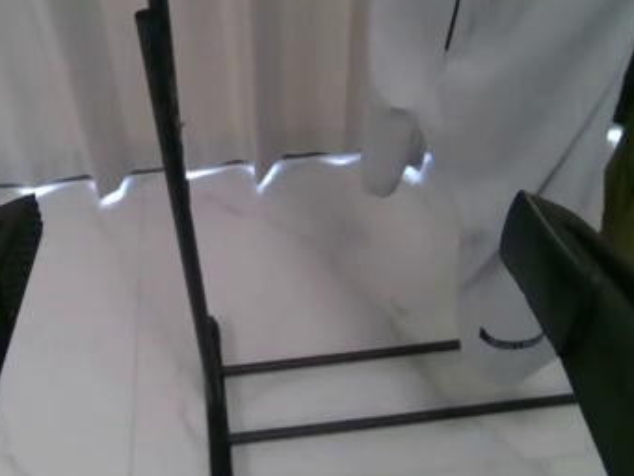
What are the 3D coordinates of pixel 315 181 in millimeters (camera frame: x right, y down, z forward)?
(-11, -153, 1648)

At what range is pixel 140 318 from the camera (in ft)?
4.18

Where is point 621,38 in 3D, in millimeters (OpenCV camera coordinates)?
(252, -168, 546)

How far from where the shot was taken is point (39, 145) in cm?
147.6

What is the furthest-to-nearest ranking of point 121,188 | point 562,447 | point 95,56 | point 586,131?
1. point 121,188
2. point 95,56
3. point 562,447
4. point 586,131

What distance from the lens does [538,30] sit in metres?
0.59

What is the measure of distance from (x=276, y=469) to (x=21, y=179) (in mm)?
1041

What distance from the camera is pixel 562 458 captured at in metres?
1.09

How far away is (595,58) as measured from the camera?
1.844 feet

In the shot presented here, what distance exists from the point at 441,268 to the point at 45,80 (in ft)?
3.36

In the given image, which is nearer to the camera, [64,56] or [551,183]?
[551,183]

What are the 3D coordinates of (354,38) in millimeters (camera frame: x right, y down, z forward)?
(82, -468, 1432)

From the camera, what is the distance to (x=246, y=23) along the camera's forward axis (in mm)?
1330

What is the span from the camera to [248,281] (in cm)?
136.7

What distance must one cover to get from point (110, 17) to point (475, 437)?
1.14 m

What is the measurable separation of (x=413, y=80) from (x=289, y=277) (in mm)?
721

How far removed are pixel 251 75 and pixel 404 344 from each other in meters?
0.70

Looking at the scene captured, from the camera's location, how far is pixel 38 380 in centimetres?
114.2

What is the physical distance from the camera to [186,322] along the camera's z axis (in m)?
1.28

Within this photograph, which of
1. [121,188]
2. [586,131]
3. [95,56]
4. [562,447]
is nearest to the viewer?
[586,131]

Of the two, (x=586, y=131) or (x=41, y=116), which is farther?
(x=41, y=116)

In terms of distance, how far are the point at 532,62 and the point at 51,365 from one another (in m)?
1.03
